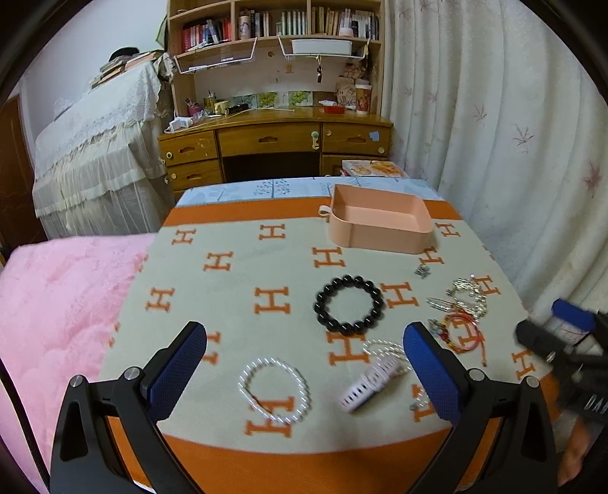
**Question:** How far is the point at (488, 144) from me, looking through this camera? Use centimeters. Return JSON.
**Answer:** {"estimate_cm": 43.8}

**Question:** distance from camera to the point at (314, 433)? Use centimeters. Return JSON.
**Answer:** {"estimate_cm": 18.0}

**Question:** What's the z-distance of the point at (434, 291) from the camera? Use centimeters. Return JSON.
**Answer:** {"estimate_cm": 30.0}

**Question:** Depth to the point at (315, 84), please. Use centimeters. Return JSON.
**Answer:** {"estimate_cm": 119.9}

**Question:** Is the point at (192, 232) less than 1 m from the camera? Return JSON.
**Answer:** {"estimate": true}

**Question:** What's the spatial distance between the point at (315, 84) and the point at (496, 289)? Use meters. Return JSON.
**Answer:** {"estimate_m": 1.498}

